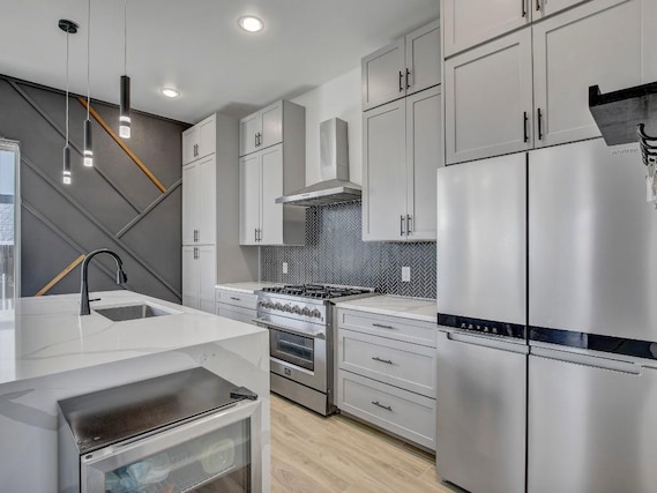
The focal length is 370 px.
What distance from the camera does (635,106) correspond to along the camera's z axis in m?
0.68

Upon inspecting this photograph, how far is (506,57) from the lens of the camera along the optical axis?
1921mm

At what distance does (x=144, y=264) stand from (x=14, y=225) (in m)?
1.28

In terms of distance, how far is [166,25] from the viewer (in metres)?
2.70

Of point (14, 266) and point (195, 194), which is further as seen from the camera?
point (195, 194)

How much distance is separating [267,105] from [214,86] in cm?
66

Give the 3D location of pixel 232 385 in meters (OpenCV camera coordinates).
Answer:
(-0.36, 0.52, 1.40)

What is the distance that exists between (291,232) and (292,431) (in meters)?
1.87

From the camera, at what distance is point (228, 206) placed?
167 inches

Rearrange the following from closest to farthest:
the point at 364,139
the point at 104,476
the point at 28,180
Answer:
the point at 104,476 < the point at 364,139 < the point at 28,180

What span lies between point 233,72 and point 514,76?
2.49 meters

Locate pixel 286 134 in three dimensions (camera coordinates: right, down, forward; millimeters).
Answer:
(-426, -1138, 3797)

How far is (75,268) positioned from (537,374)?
4203 mm

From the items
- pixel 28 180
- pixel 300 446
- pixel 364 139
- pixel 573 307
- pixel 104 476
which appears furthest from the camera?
pixel 28 180

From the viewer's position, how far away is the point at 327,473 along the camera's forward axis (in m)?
2.21

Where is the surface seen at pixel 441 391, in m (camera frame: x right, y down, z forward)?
(0.63, 0.81, 2.10)

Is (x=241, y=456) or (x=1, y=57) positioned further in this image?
(x=1, y=57)

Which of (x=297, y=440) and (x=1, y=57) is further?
(x=1, y=57)

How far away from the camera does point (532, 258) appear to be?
176 centimetres

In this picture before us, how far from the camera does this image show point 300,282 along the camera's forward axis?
13.2 feet

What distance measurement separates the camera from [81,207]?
3905 mm

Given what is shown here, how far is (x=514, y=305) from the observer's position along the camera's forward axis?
1.81 meters

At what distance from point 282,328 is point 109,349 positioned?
78.8 inches
